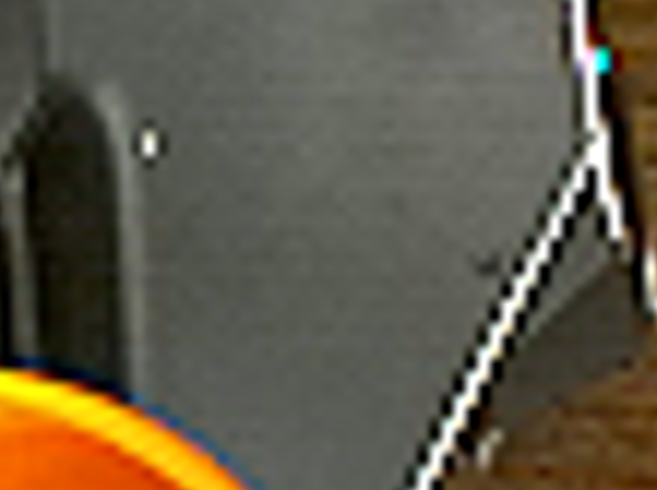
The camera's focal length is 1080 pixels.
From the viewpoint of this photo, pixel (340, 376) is 427 millimeters away.
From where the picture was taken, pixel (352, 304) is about 430 millimeters away.
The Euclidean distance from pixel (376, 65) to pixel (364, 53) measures 7 millimeters.
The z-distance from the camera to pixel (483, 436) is 464 millimeters.
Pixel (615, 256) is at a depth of 433 millimeters.
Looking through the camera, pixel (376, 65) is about 442 millimeters away.
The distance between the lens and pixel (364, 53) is 444 millimeters.
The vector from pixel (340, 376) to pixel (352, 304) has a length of 28 millimeters.
